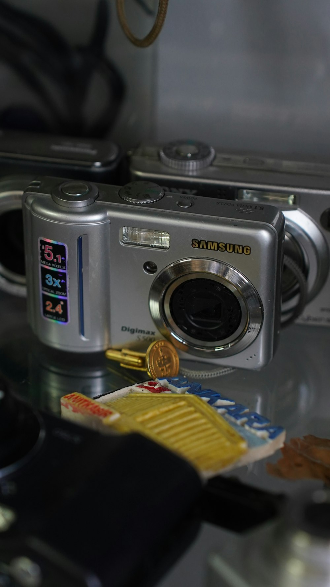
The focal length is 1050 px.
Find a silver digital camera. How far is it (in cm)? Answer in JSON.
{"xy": [153, 270], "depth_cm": 35.9}
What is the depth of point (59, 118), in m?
0.438
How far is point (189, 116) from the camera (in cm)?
42.5
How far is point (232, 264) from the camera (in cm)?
34.7
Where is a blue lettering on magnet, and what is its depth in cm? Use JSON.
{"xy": [227, 410], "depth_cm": 34.0}
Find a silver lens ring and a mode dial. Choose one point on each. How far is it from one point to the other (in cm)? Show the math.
Silver lens ring: at (219, 276), depth: about 35.0 cm
Mode dial: at (187, 155), depth: about 37.9 cm
Difference in the image plane: about 4.5 cm
Depth difference = 37.9 - 35.0 = 2.9 cm
Total distance = sqrt(difference in the image plane^2 + depth difference^2) = sqrt(4.5^2 + 2.9^2) = 5.4 cm
